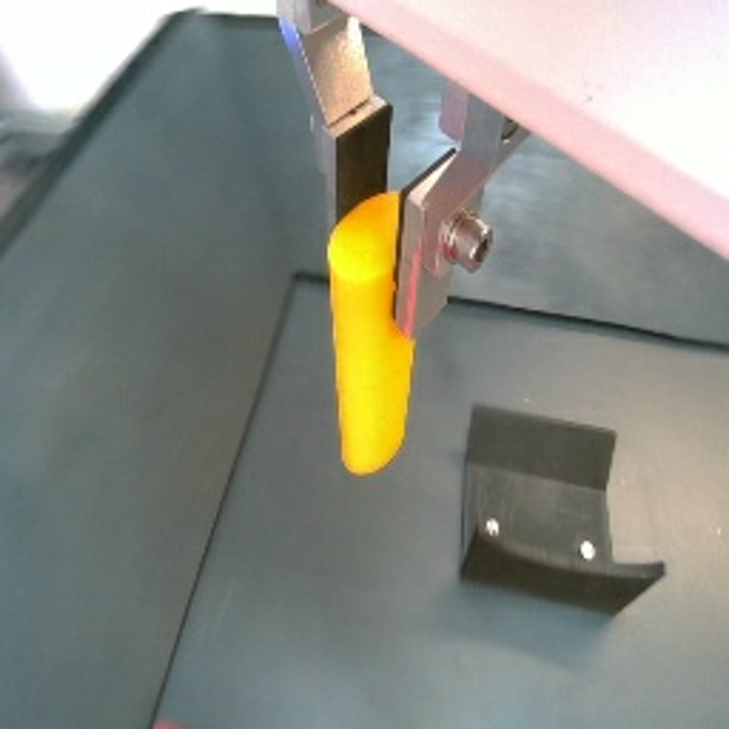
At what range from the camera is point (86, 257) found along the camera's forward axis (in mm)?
343

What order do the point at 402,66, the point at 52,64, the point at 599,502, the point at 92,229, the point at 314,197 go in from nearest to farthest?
1. the point at 92,229
2. the point at 599,502
3. the point at 402,66
4. the point at 314,197
5. the point at 52,64

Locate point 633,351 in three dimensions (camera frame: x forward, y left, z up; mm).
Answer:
(456, -286, 12)

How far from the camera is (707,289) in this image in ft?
1.46

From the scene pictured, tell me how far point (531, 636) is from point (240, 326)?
1.069 feet

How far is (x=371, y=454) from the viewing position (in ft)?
0.66

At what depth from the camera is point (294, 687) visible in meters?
0.33

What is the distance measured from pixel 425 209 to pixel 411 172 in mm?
384

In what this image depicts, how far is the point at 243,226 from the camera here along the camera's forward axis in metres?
0.47

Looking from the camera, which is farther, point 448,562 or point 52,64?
point 52,64

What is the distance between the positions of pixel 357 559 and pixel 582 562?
0.552 feet

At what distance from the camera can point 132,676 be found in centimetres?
31.1

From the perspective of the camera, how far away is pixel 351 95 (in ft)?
0.43

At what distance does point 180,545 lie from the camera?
13.94 inches

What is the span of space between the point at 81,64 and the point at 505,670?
789 millimetres

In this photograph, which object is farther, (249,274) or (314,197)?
(314,197)

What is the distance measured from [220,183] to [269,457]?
21.5 centimetres

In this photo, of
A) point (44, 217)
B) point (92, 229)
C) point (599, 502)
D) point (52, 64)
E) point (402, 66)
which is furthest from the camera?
point (52, 64)

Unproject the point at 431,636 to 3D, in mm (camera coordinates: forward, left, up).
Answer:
(339, -58, -154)

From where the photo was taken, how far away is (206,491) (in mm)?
380

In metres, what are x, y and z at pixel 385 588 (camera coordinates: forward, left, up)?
(0.357, -0.024, -0.133)

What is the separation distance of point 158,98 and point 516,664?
0.48m
